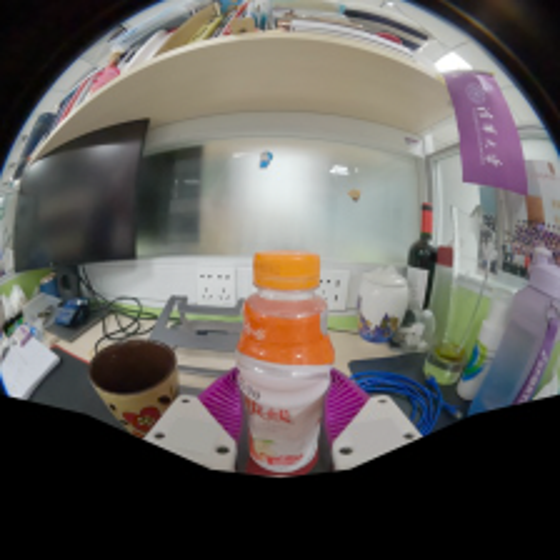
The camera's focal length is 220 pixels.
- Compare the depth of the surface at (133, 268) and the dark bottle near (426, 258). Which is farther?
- the surface at (133, 268)
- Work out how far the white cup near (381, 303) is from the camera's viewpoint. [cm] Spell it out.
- thirty-four centimetres
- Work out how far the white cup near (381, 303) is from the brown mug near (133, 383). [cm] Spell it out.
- thirty-eight centimetres
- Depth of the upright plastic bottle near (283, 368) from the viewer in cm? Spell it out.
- nine centimetres
